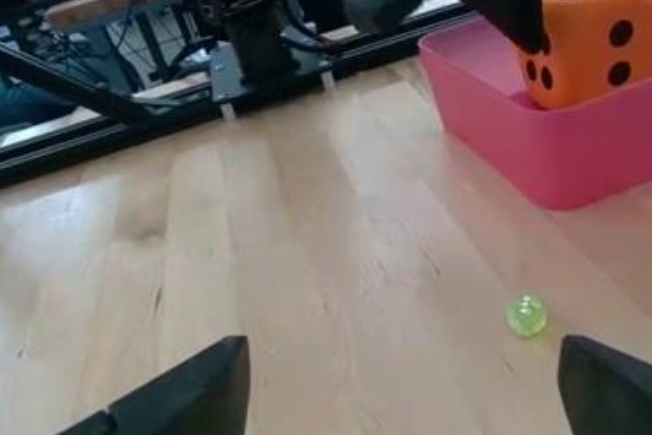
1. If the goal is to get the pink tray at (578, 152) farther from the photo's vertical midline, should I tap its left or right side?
Left.
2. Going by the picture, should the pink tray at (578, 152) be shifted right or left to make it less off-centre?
Left.
